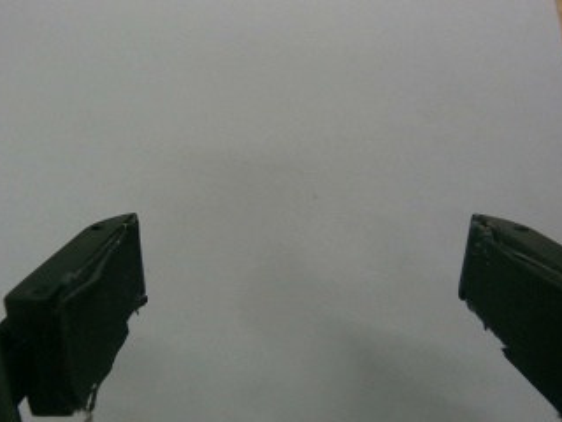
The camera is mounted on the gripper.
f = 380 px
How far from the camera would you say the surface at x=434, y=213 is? 0.164 metres.
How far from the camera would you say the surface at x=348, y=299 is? 0.142 metres.
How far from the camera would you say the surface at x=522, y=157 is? 0.182 metres.
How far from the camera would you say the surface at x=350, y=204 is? 0.165 metres.
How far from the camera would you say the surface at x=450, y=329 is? 0.137 metres.
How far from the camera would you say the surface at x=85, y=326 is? 0.067 metres.
